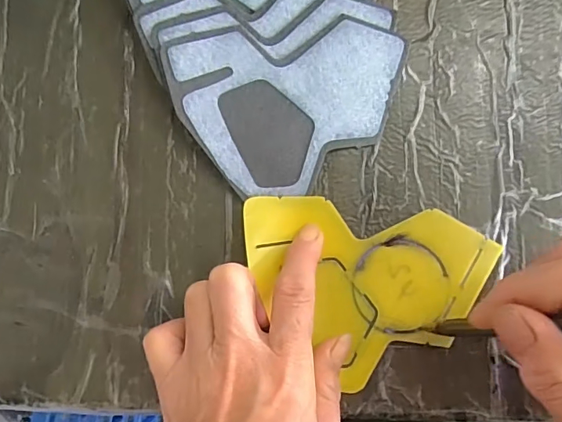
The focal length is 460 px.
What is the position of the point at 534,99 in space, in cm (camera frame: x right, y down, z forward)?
(13.6, -6.0, 25.0)

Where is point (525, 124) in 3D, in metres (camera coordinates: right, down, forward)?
(0.130, -0.046, 0.249)

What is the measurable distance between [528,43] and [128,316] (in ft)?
0.861

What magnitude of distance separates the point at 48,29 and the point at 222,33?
0.344 ft

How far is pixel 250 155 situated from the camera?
24.8 cm

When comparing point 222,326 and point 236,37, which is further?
point 236,37

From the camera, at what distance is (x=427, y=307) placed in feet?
0.780

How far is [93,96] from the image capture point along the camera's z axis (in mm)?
263

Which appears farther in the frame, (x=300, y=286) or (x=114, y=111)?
(x=114, y=111)

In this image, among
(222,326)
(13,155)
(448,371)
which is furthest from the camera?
(13,155)

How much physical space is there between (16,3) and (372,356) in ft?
0.925

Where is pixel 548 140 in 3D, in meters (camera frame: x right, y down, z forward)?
(0.142, -0.037, 0.247)

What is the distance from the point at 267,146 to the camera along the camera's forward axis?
0.816ft

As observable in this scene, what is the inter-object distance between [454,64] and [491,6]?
3.9 centimetres

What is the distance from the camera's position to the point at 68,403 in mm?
246

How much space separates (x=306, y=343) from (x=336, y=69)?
14.1cm

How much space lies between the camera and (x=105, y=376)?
0.810 feet

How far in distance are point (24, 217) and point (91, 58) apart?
98 millimetres

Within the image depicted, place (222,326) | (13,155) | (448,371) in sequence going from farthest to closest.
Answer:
(13,155)
(448,371)
(222,326)

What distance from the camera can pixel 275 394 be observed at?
0.191m

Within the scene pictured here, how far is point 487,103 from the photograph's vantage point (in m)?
0.251

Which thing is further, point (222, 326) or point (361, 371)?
point (361, 371)

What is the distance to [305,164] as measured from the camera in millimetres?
249
